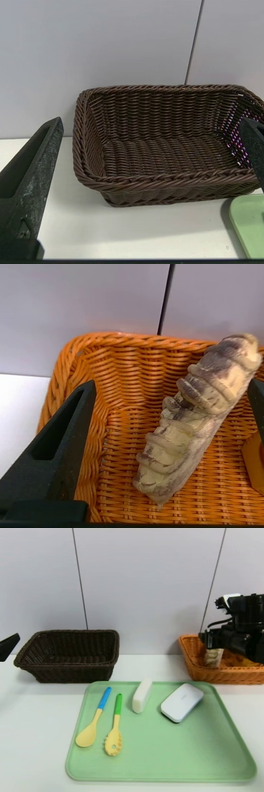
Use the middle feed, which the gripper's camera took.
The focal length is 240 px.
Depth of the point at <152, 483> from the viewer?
The camera is 7.8in from the point at <152, 483>.
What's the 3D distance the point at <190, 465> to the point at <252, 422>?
roughly 5.1in
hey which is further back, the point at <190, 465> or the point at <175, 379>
Farther: the point at <175, 379>
